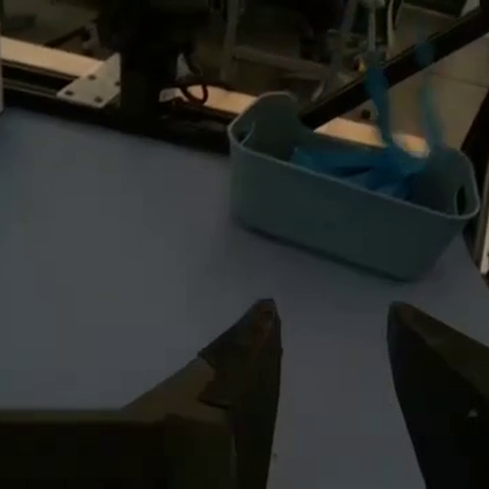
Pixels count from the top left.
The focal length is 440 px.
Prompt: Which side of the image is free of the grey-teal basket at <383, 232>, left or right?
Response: left

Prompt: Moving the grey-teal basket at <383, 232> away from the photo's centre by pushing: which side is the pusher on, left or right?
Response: left

